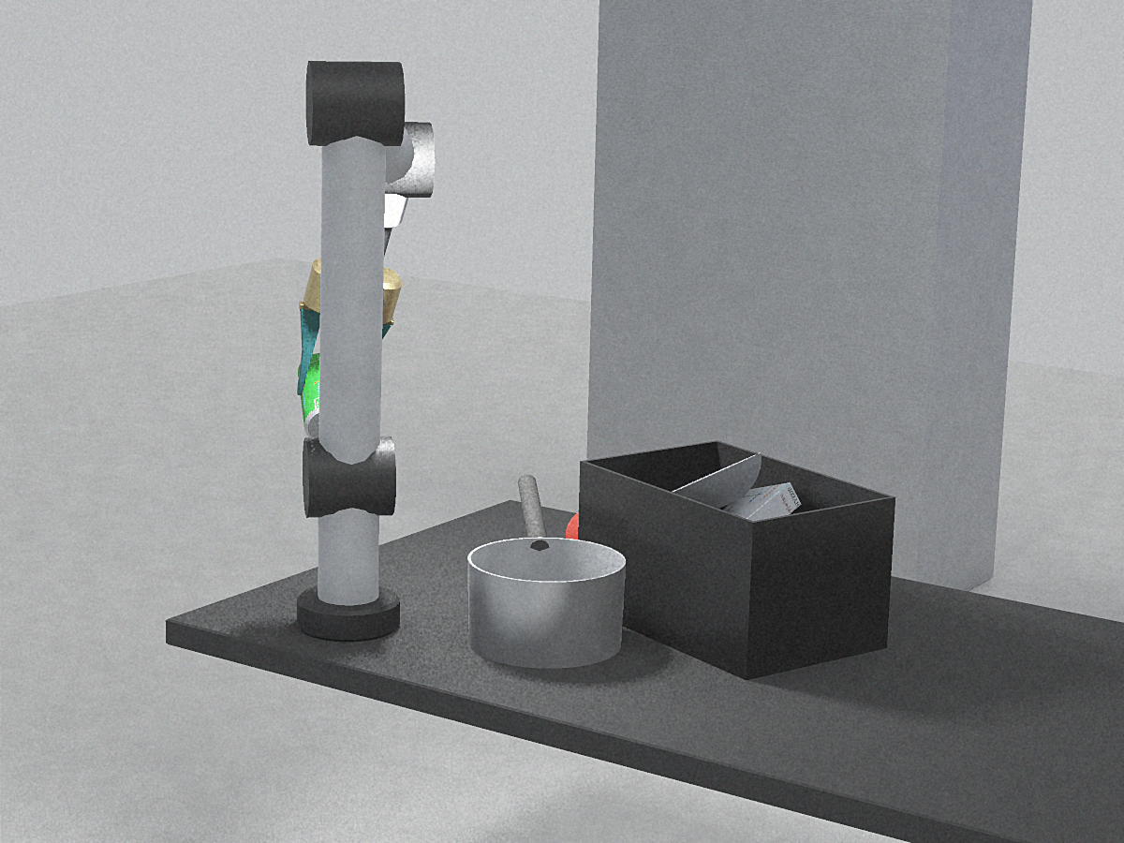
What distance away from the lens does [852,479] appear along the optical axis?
4637mm

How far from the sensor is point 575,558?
256.9 cm

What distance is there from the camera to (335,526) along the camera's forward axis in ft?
8.183

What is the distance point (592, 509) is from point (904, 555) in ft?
6.925

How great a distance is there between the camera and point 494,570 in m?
2.553

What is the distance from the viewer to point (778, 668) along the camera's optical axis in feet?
7.988

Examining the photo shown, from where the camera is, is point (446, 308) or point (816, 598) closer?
point (816, 598)

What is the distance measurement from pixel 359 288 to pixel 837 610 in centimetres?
61.1

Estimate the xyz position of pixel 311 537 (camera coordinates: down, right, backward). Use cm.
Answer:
(25.5, -55.2, -511.6)

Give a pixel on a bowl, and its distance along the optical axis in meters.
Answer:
(724,483), 2.507 meters

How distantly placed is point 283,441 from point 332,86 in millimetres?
3699

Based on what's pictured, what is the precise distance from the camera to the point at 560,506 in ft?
17.792

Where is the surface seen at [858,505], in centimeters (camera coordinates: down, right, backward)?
(8.9, 31.4, -245.6)

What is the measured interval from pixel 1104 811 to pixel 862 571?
1.531 feet

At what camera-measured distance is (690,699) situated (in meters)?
2.351

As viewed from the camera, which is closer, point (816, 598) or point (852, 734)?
point (852, 734)

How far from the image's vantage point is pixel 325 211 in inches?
94.40

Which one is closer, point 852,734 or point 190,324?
point 852,734
